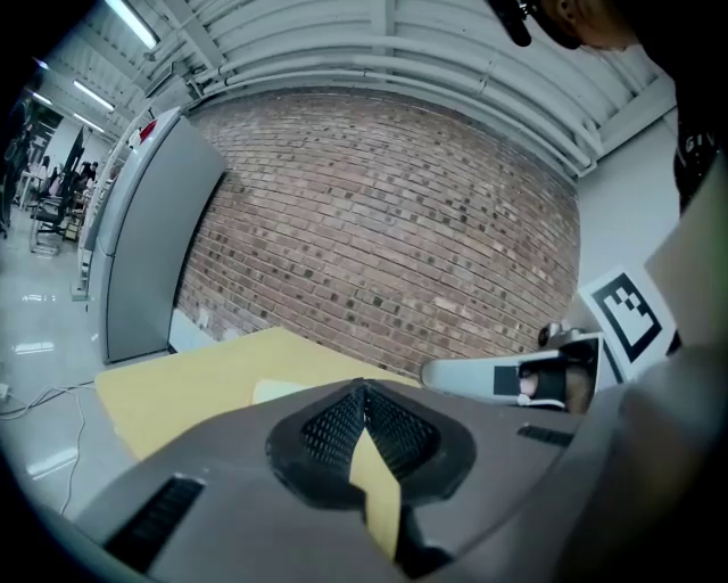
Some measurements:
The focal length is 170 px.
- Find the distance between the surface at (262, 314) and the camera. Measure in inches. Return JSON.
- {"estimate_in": 34.7}
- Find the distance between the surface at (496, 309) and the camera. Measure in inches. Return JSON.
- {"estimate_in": 31.5}
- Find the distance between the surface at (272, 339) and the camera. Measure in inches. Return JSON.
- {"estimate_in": 21.2}
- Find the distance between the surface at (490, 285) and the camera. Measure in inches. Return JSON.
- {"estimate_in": 31.7}
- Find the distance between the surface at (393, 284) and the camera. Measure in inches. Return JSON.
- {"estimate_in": 33.0}
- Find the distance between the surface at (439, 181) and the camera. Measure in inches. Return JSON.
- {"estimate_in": 33.3}
